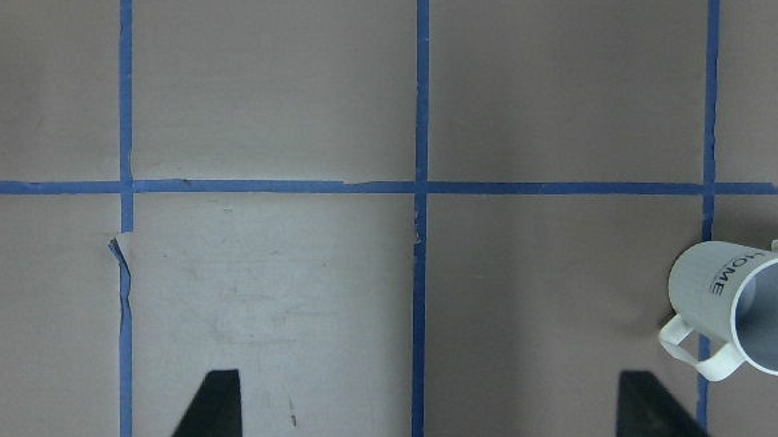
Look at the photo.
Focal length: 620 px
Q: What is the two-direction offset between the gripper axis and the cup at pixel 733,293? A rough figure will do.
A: 23 centimeters to the right, 6 centimeters down.
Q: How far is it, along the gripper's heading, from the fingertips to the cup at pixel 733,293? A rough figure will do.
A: 26 centimeters.
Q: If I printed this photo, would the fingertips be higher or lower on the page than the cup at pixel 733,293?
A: Lower.
